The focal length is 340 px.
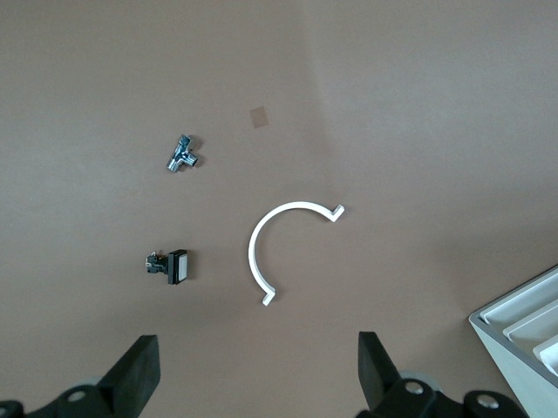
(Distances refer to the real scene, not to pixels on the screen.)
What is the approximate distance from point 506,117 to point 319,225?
33.9 centimetres

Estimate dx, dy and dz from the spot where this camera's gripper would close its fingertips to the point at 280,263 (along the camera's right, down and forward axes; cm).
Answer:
(0.8, 2.0, 38.5)

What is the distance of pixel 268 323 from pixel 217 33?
46.8 centimetres

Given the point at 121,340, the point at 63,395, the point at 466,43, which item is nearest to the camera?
the point at 63,395

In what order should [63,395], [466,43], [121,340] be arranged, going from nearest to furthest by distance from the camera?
[63,395], [466,43], [121,340]

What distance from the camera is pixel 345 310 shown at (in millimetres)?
556

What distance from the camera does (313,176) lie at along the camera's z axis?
0.536 metres

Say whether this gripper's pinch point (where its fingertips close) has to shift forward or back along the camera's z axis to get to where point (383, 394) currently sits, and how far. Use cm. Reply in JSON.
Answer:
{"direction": "back", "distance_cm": 5.2}

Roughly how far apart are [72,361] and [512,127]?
0.817 m

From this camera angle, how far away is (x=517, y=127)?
0.526 metres

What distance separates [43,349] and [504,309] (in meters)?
0.764

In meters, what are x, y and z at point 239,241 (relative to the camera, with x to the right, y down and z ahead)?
(-0.068, 0.047, 0.547)

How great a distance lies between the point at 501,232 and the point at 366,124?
28.1 centimetres

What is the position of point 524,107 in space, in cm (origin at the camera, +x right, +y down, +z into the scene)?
(37.9, -16.5, 52.3)

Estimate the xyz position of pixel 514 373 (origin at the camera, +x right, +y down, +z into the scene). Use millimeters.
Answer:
(334, 230, 481)

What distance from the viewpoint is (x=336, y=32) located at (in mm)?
514

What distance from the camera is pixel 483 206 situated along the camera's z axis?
21.19 inches

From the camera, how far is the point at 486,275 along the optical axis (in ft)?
1.802

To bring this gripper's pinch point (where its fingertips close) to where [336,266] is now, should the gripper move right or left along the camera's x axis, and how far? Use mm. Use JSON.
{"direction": "right", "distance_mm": 99}

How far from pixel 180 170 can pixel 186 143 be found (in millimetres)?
45

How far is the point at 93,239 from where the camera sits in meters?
0.549

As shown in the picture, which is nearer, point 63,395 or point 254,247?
point 63,395

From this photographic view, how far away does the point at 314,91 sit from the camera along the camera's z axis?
1.716 feet

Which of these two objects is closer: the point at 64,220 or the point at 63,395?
the point at 63,395

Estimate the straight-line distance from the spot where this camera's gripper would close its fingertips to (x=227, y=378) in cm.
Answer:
46.8

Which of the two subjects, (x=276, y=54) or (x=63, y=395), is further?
(x=276, y=54)

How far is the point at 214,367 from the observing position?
0.568 meters
